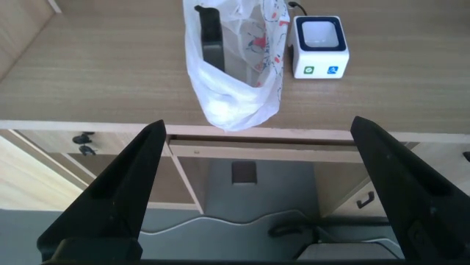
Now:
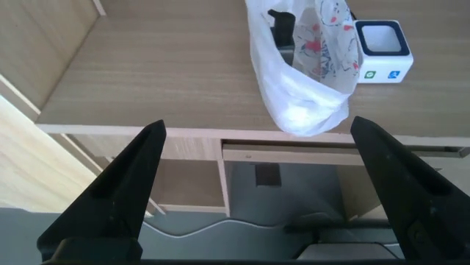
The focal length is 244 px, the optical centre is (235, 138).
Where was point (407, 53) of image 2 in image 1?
[343, 48]
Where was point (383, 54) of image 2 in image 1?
[320, 50]
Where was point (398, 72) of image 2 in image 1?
[336, 67]
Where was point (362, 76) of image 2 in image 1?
[300, 71]
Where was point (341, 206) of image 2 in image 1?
[316, 203]
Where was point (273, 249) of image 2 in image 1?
[245, 246]
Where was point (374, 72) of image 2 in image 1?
[312, 67]
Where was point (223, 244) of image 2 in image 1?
[196, 241]
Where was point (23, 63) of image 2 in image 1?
out of view
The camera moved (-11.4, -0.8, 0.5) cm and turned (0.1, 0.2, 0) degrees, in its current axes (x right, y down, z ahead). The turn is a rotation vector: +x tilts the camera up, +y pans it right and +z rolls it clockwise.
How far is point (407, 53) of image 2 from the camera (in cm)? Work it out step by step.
Same point in image 1: (343, 48)
Lens distortion: small
Corrected for the turn = (343, 48) rotated by (-0.1, -0.2, 0) degrees = (342, 49)
Disparity in x = 342 − 407 = -65 px
Pixels from centre = 342 − 235 = 107 px
Depth = (focal length × move right − pixels from centre × move ahead) ÷ disparity = (244 × (-11.4) − 107 × 0.5) ÷ (-65) = (-2781.6 − 53.5) ÷ (-65) = -2835.1 ÷ (-65) = 43.6 cm
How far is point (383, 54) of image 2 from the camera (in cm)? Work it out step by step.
Same point in image 1: (320, 50)
Lens distortion: small
Corrected for the turn = (320, 50) rotated by (-0.1, -0.2, 0) degrees = (319, 51)
Disparity in x = 319 − 383 = -64 px
Pixels from centre = 319 − 235 = 84 px
Depth = (focal length × move right − pixels from centre × move ahead) ÷ disparity = (244 × (-11.4) − 84 × 0.5) ÷ (-64) = (-2781.6 − 42) ÷ (-64) = -2823.6 ÷ (-64) = 44.1 cm
